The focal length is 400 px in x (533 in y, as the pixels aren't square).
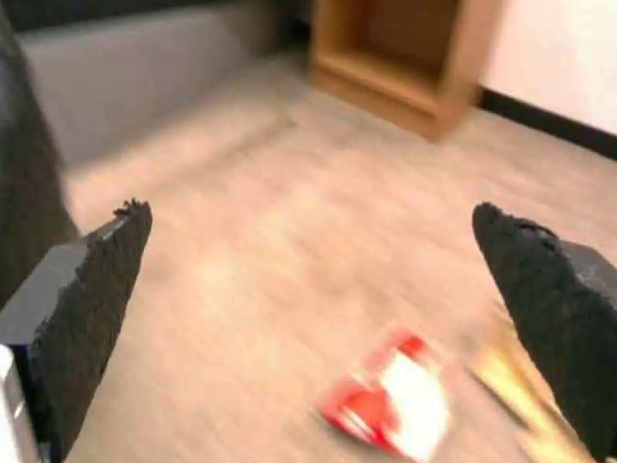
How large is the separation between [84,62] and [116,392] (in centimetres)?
48.2

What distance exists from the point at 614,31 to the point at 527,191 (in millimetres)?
395

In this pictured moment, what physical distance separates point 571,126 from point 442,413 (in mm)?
894

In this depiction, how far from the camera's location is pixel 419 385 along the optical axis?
1.534 ft

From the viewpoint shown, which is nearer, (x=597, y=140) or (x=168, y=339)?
(x=168, y=339)

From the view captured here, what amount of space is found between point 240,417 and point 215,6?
0.781 metres

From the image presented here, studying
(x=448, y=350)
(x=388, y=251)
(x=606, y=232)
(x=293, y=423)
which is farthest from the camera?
(x=606, y=232)

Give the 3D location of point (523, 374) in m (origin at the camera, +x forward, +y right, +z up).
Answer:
(0.485, 0.252, -0.126)

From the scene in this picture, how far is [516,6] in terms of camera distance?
1072mm

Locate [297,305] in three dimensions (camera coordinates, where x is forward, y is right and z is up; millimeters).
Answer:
(559, -16, -77)

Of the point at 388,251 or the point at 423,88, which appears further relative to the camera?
the point at 423,88

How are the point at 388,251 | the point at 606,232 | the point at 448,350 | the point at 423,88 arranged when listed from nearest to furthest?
the point at 448,350 < the point at 388,251 < the point at 606,232 < the point at 423,88

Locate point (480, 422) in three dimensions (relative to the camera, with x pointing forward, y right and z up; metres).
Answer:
(0.478, 0.198, -0.167)

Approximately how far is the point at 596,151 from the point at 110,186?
1171mm

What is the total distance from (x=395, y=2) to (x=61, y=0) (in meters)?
0.896

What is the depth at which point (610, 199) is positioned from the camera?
917 millimetres

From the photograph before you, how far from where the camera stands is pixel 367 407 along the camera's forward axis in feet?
1.398

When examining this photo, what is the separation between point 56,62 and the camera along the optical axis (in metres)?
0.636

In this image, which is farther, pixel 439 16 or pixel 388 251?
pixel 439 16

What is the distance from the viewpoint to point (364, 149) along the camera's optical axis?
0.921 meters

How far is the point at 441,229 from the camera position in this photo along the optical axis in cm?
74.0

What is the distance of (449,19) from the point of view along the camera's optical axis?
110.8 cm

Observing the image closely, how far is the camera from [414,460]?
17.08 inches
